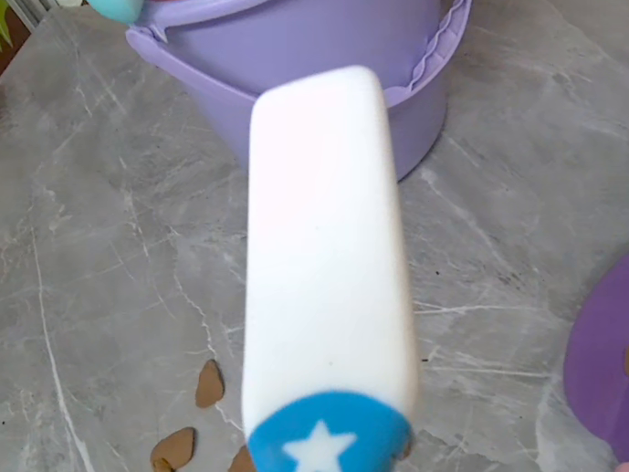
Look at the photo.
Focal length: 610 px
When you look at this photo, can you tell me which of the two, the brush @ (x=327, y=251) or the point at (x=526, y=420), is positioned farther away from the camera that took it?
the point at (x=526, y=420)

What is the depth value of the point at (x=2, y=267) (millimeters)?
approximately 529 mm

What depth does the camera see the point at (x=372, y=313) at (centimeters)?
approximately 11.5 cm

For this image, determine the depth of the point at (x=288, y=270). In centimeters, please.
approximately 12.6 cm

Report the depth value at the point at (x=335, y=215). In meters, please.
approximately 0.131 m

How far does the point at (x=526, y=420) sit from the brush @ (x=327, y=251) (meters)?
approximately 0.233 m

